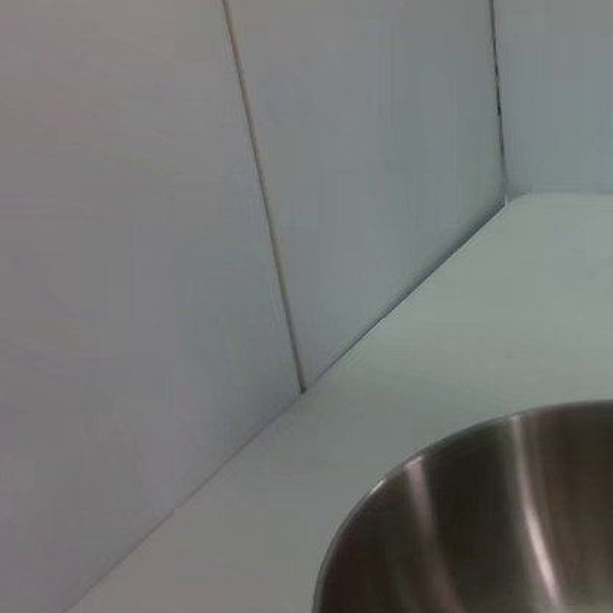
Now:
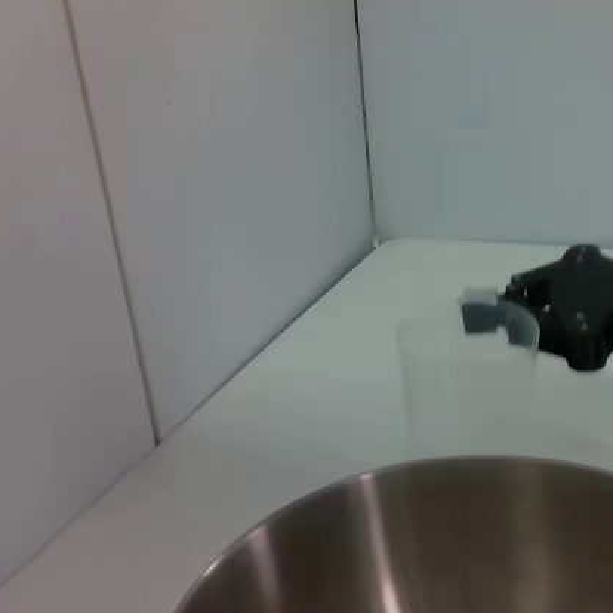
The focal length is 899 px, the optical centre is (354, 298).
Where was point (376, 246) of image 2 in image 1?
[507, 203]
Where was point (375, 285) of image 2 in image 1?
[508, 239]
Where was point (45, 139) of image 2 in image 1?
[206, 104]
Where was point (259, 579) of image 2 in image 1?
[416, 508]
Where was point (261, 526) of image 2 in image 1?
[418, 457]
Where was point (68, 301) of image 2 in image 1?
[227, 254]
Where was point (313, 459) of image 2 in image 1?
[452, 406]
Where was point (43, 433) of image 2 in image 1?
[207, 375]
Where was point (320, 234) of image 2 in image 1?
[453, 190]
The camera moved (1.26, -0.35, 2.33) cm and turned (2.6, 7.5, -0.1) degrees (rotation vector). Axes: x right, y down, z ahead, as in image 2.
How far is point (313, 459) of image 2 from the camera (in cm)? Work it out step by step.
Match in image 1: (452, 406)
Lens distortion: small
With the camera's turn undone = (452, 406) rotated by (-2.6, -7.5, 0.1) degrees = (334, 447)
Parallax in x = 334 - 313 = 21 px
Pixels from centre = 334 - 354 = -20 px
Depth = (focal length × move right - pixels from centre × move ahead) / parallax = (899 × 1.26 - (-20) × 2.33) / 21 = (1132.74 - (-46.6)) / 21 = 1179.34 / 21 = 56.2 cm
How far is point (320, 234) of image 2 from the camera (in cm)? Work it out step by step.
Match in image 1: (453, 190)
Lens distortion: small
With the camera's turn undone = (453, 190) rotated by (-2.6, -7.5, 0.1) degrees = (335, 232)
Parallax in x = 335 - 320 = 15 px
Pixels from centre = 335 - 354 = -19 px
Depth = (focal length × move right - pixels from centre × move ahead) / parallax = (899 × 1.26 - (-19) × 2.33) / 15 = (1132.74 - (-44.27)) / 15 = 1177.01 / 15 = 78.5 cm
